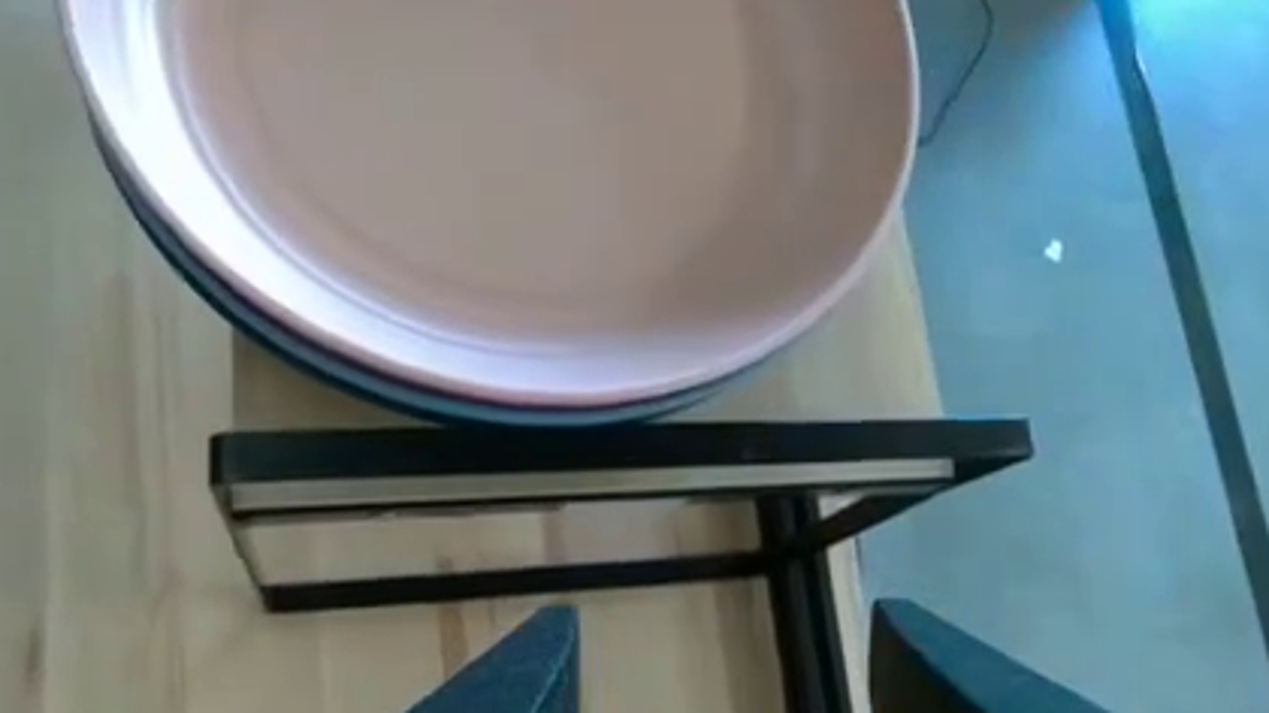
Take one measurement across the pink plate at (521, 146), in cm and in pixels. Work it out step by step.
Physical size ≈ 17.8 cm
Edges: (125, 169), (907, 169)
Size in pixels = 907 − 125 = 782 px
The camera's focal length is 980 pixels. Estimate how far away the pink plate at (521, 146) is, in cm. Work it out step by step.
Distance from the camera = focal length × physical size / size in pixels = 980 × 17.8 / 782 = 22.3 cm
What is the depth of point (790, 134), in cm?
26.2
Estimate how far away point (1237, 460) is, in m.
1.75
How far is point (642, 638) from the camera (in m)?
0.40
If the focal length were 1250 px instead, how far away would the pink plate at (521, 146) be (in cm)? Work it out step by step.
Distance from the camera = focal length × physical size / size in pixels = 1250 × 17.8 / 782 = 28.5 cm
